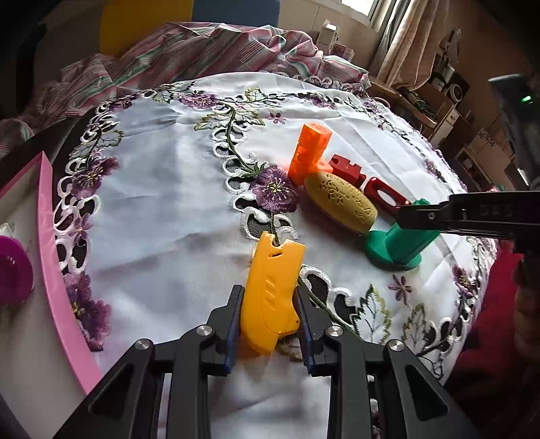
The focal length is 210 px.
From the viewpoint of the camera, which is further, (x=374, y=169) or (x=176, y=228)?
(x=374, y=169)

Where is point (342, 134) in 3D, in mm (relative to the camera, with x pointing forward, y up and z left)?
(283, 159, -116)

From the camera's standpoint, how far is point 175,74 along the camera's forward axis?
1.229ft

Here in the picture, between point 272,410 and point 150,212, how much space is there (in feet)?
0.531

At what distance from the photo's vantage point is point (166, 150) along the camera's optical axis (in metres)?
0.184

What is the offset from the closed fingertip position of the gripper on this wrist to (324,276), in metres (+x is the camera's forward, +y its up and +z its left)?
(0.017, 0.005, -0.041)

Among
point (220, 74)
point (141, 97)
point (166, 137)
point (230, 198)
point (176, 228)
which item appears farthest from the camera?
point (220, 74)

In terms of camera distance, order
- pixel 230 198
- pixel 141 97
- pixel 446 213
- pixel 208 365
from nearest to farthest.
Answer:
pixel 208 365
pixel 446 213
pixel 230 198
pixel 141 97

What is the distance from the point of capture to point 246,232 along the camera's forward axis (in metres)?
0.153

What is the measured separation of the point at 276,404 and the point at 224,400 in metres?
0.030

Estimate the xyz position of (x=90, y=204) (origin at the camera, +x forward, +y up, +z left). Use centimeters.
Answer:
(13.0, 2.8, 15.5)

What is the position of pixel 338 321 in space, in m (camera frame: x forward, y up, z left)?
(0.128, -0.058, -0.048)

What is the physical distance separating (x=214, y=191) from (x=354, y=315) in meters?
0.147

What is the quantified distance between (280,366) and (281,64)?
22.77 inches

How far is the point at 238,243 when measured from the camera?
147 mm

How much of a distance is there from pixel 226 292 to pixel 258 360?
47 mm

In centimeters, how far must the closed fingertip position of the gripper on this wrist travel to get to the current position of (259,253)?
3.1

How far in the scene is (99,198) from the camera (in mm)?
136

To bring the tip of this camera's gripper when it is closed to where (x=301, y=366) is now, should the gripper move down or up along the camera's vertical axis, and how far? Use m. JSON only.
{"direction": "down", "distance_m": 0.045}

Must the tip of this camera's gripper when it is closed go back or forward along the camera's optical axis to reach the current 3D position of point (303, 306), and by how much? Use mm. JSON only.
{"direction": "back", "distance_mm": 38}

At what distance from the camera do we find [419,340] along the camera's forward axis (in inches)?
5.02

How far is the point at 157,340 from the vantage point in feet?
0.322

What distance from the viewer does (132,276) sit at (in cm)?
11.4

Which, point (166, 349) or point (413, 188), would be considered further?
point (413, 188)

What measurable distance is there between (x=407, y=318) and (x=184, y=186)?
0.223 metres

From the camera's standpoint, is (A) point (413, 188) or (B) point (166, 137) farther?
(A) point (413, 188)

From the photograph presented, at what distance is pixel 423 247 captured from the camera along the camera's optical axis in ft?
0.452
